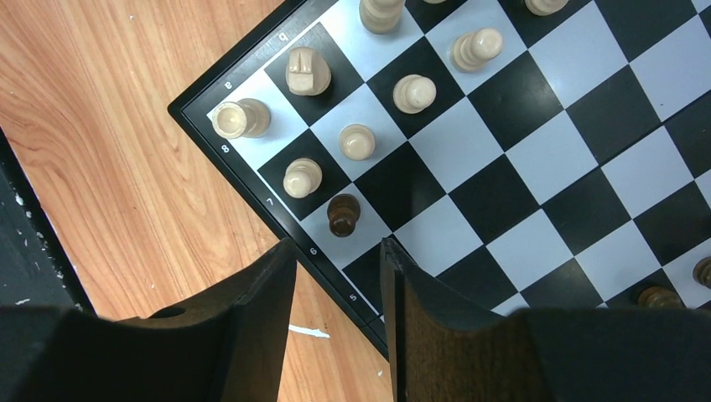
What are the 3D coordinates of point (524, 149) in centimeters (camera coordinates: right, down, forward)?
(7.8, -2.2, 16.3)

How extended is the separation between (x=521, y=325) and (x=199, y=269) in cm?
19.0

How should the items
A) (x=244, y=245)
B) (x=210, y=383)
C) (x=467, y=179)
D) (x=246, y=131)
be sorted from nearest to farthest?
(x=210, y=383), (x=246, y=131), (x=467, y=179), (x=244, y=245)

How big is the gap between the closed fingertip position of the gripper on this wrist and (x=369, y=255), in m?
0.032

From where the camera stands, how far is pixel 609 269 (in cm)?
17.7

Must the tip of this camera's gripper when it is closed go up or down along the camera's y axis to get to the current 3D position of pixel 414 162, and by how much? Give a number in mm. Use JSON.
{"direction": "up", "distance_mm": 36}

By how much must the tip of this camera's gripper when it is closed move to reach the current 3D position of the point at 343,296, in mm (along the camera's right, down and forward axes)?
(1, 30, 33)

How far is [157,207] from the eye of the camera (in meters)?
0.185

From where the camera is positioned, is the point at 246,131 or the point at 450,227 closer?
the point at 246,131

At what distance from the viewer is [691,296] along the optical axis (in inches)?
7.09

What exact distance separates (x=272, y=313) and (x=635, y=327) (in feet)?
0.281

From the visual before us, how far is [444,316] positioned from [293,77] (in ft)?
0.299

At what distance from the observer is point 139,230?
0.188 metres

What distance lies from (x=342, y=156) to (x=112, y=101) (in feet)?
0.377

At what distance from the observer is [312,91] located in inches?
4.98

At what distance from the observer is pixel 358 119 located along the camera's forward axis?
160mm

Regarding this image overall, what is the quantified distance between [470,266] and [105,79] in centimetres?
19.8

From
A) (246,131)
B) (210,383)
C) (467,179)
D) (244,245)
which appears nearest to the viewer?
(210,383)

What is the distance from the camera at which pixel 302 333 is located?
203 millimetres

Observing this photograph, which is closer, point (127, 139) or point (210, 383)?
point (210, 383)

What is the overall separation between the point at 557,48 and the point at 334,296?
151 millimetres

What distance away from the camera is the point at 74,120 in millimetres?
174

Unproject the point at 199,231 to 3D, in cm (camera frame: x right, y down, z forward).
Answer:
(-8.0, 1.7, 18.8)

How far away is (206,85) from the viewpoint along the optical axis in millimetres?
156

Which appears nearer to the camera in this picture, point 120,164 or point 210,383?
point 210,383

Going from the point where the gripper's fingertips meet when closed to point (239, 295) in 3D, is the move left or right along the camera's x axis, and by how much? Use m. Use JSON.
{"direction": "left", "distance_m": 0.021}

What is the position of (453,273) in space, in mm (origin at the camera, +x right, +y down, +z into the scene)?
(50, 37, 178)
